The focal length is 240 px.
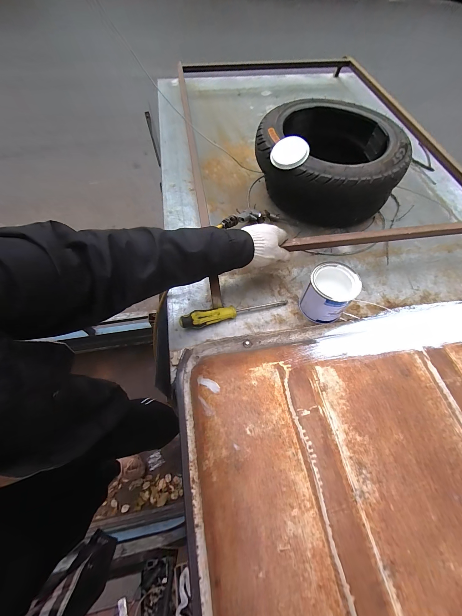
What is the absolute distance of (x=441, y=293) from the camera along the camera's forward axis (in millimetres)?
558

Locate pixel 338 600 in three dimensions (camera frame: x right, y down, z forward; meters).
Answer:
(0.119, 0.323, 0.264)

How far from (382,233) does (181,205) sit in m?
0.498

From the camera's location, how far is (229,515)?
31.0 centimetres

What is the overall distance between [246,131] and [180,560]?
213.6 centimetres

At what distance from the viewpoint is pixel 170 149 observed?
0.791 m

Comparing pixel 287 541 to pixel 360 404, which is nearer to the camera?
pixel 287 541

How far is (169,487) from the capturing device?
1.250 metres

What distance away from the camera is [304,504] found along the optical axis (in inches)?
12.03

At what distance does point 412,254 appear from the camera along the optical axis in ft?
2.012

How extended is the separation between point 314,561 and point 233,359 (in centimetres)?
26.8

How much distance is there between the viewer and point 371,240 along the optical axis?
53.4 cm

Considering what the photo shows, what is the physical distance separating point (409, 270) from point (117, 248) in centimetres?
63.5

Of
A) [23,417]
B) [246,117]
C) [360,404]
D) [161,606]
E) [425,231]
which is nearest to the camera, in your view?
[23,417]

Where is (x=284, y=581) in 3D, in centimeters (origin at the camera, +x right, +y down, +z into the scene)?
(6.1, 31.2, 27.2)

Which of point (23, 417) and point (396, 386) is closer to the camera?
point (23, 417)

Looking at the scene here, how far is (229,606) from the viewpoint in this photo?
0.902ft

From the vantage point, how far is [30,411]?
200mm

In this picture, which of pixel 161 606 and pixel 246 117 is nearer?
pixel 246 117

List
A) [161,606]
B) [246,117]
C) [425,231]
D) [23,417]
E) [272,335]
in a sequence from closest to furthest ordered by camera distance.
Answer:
[23,417] → [272,335] → [425,231] → [246,117] → [161,606]

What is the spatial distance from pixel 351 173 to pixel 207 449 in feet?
1.932

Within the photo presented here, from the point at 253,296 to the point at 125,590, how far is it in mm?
1908

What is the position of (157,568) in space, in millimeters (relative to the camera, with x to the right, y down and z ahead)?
(-406, 1438, 1318)
